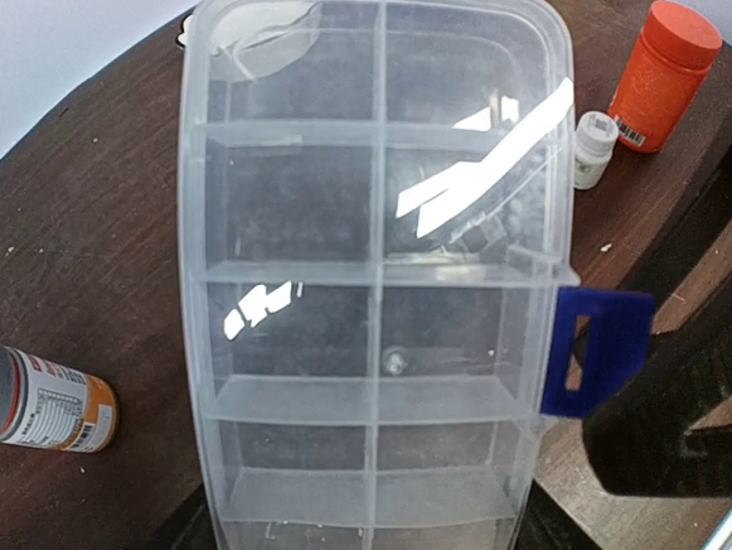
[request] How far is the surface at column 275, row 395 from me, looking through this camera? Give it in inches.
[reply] Looks like 2.7 inches.
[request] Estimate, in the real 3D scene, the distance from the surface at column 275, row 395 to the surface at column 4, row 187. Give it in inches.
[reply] Just about 19.9 inches.
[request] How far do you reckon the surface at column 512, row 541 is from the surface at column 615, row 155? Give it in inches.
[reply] About 11.3 inches apart.
